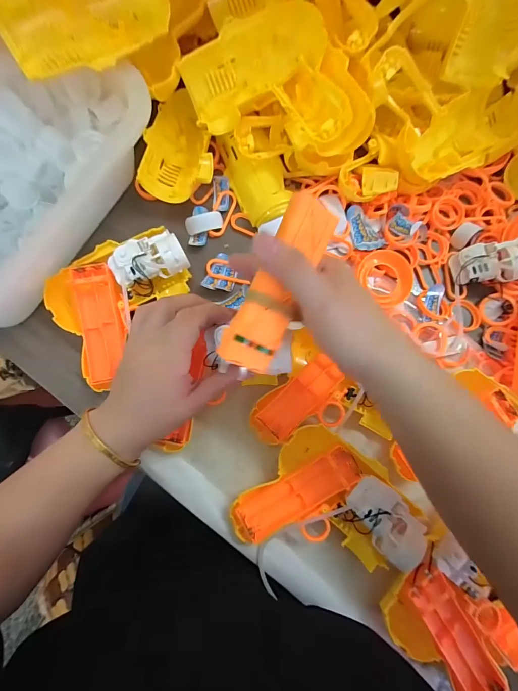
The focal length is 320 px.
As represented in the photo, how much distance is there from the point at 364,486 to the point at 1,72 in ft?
1.56

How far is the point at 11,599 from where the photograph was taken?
0.773ft

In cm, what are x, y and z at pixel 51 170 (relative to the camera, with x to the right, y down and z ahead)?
(-19.6, -16.5, 30.2)

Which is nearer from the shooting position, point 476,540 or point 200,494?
point 476,540

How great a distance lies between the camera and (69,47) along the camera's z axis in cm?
27.7

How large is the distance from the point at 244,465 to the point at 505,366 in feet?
0.89

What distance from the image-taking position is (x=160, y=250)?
0.959 feet

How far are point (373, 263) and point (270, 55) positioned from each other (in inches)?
8.57

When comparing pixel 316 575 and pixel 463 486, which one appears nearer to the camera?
pixel 463 486

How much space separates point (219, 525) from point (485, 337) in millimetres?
324

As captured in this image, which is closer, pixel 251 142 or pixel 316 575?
pixel 316 575

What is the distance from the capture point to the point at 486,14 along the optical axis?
28.9 centimetres

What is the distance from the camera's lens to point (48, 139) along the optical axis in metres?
0.29

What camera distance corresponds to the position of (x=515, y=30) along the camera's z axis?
28.7cm

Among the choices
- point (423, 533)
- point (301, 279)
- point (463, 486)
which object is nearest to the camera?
point (301, 279)

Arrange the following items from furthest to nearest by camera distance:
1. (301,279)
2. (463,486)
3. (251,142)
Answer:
(251,142) → (463,486) → (301,279)

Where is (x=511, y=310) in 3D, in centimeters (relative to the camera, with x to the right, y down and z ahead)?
(25.9, -3.5, 32.9)

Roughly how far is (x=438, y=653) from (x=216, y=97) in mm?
535

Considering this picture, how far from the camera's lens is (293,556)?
0.29m

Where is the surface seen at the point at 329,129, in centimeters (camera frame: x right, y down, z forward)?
(6.3, -19.4, 28.7)

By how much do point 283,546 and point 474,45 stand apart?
19.61 inches

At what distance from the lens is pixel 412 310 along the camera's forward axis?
1.094 feet

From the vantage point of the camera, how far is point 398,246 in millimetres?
336
